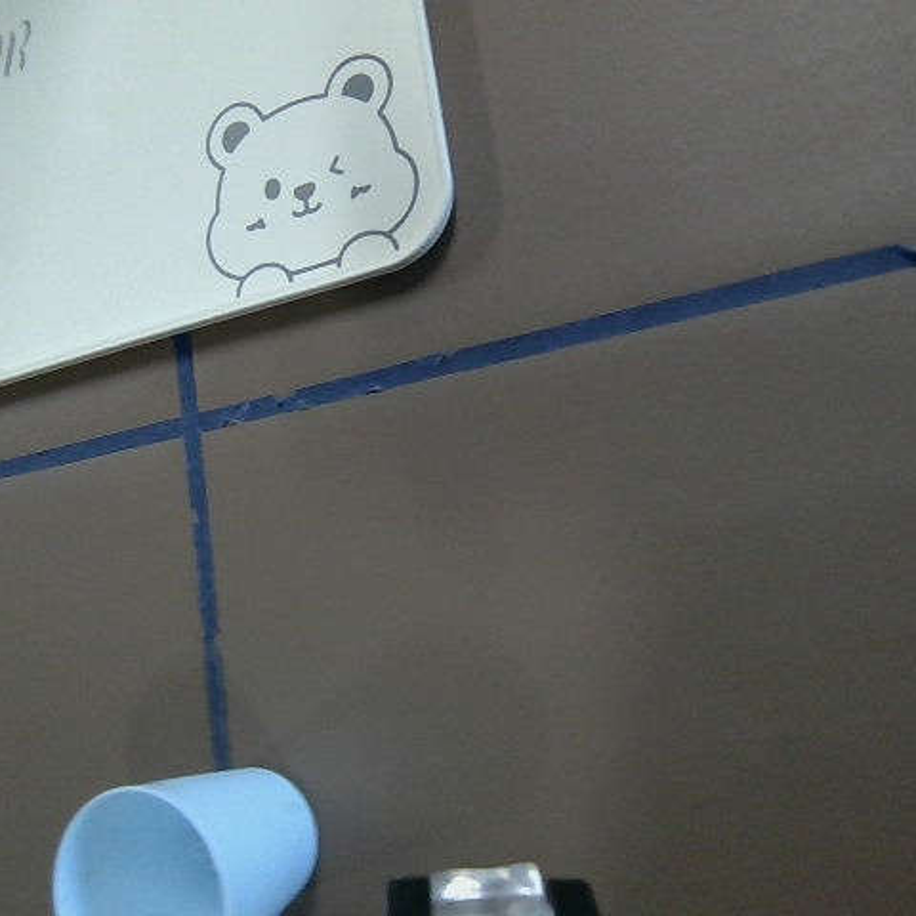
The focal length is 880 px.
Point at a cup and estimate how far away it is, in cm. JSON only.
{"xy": [214, 844], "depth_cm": 30.7}
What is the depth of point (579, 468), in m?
0.349
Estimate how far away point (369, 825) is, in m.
0.368
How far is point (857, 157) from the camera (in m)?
0.321
